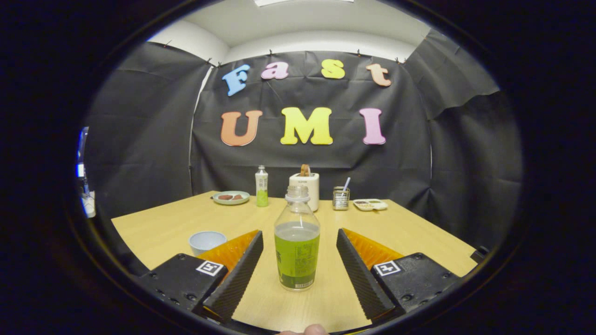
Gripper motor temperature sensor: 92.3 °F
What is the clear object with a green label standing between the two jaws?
A plastic drink bottle
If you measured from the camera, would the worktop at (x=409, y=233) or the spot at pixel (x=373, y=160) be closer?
the worktop at (x=409, y=233)
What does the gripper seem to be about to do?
It seems to be about to grasp the object standing between its jaws.
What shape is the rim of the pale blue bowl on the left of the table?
The rim of the bowl is round.
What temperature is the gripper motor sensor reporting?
92.3 °F
